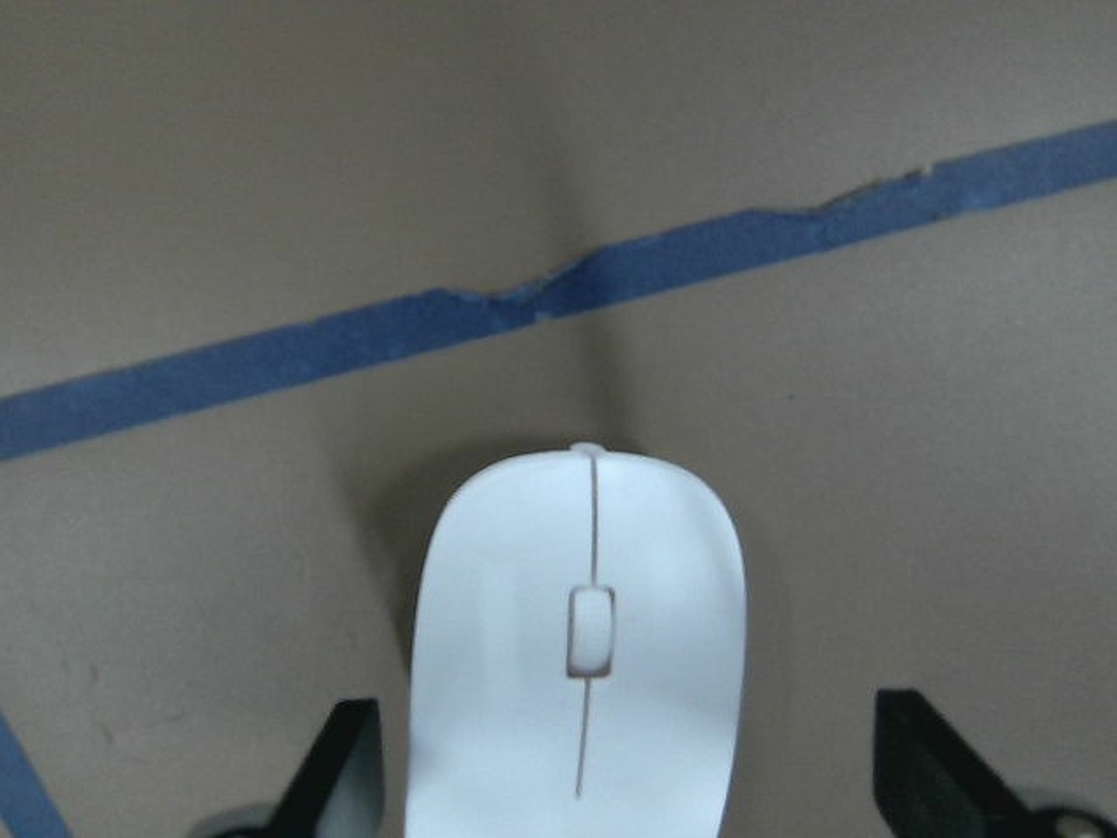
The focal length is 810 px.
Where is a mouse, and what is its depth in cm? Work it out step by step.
Location: (580, 646)
Opposite edges: (414, 637), (744, 650)
Span in pixels = √((744 - 414)² + (650 - 637)²) = 330 px
Actual span ≈ 5.8 cm
Distance = focal length × actual span / span in pixels = 810 × 5.8 / 330 = 14.2 cm
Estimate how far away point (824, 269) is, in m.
0.15
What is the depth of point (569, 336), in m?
0.14
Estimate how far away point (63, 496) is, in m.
0.14
